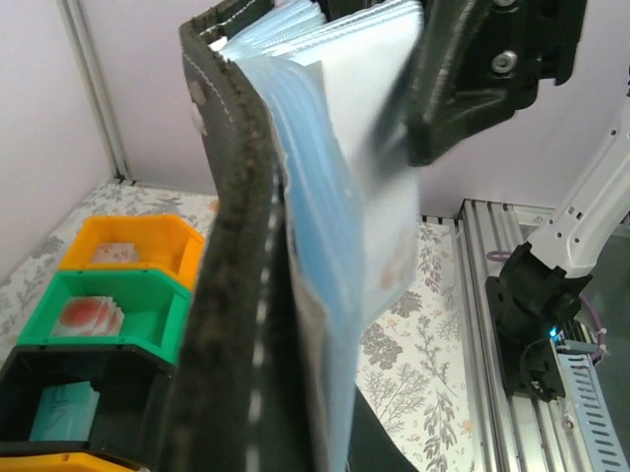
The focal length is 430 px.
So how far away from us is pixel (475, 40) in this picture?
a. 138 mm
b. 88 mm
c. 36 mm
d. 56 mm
a
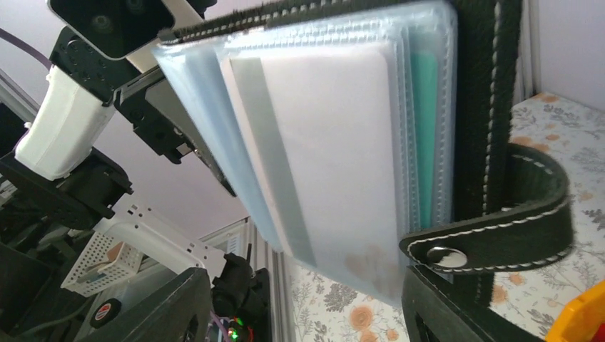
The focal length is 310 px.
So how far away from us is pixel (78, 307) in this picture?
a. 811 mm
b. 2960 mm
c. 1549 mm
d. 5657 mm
c
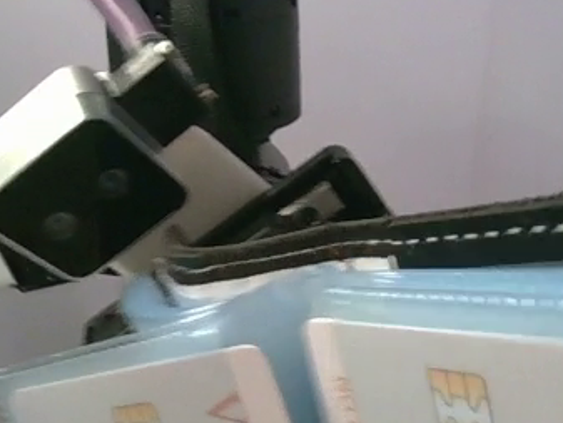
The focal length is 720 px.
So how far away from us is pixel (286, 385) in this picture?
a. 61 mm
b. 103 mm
b
